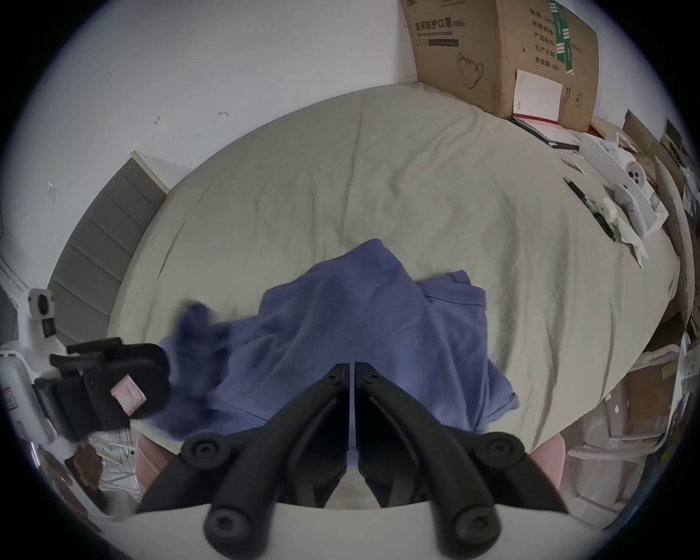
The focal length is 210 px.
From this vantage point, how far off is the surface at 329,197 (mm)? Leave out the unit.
296

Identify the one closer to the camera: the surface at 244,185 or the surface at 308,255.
surface at 308,255

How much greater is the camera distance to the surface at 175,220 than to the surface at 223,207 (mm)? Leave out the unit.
104

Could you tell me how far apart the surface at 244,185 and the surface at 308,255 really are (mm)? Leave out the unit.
325

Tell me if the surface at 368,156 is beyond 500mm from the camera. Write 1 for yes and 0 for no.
0

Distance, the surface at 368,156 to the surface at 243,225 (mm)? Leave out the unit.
255

